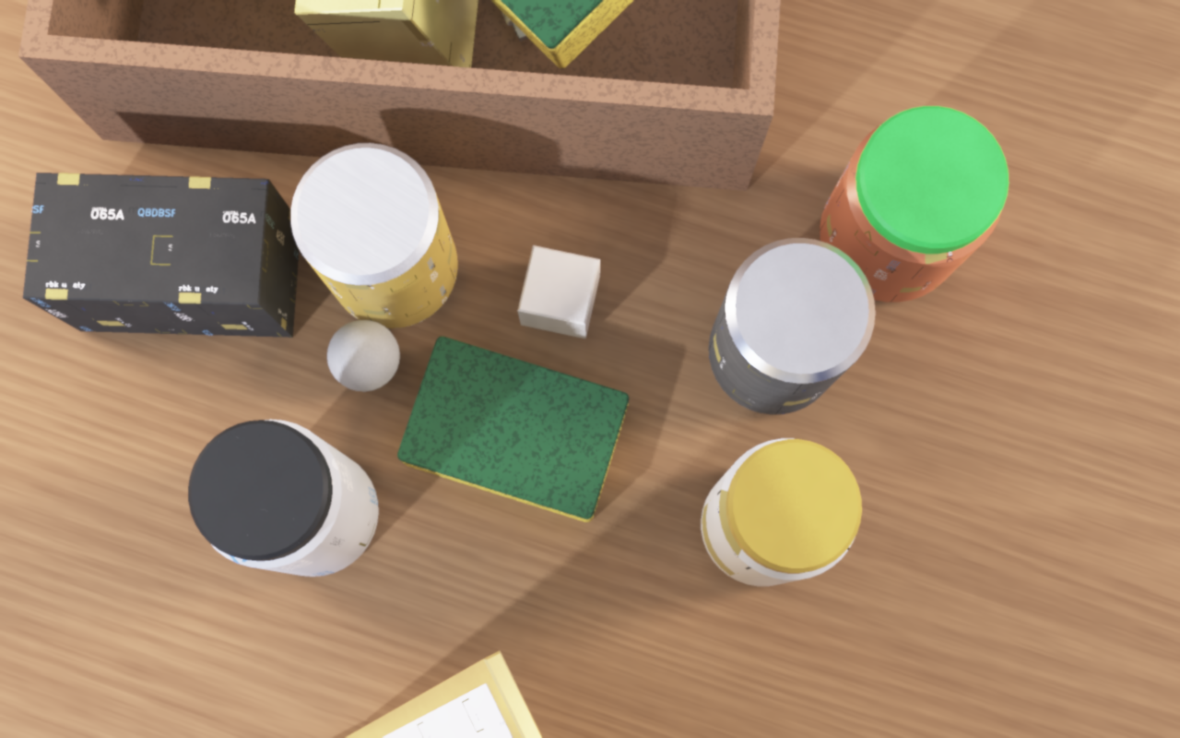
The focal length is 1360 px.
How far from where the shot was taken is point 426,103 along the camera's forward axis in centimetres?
70.2

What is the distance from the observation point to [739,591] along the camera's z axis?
0.754 metres

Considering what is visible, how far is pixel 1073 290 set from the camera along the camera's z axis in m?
0.785

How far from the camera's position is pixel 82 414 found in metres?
0.773

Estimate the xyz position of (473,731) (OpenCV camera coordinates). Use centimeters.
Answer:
(-4.9, 15.3, 57.7)

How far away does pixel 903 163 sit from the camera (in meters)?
0.684

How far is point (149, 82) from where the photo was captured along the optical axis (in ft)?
2.313

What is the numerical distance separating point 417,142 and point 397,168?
0.267ft

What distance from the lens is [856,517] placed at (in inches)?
24.73

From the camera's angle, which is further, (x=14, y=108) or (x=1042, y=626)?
(x=14, y=108)

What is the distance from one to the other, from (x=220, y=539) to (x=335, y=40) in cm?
28.4

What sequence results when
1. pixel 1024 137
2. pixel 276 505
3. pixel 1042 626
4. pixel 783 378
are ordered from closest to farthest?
pixel 276 505, pixel 783 378, pixel 1042 626, pixel 1024 137

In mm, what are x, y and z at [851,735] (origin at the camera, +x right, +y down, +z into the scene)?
(142, 199, 740)

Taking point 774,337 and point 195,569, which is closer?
point 774,337

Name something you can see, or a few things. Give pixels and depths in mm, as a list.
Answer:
- jar (281, 499): 624 mm
- block (559, 291): 746 mm

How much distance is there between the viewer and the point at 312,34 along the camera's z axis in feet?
2.663

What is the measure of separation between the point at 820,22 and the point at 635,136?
0.555 feet

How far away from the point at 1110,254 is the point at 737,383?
24.3cm
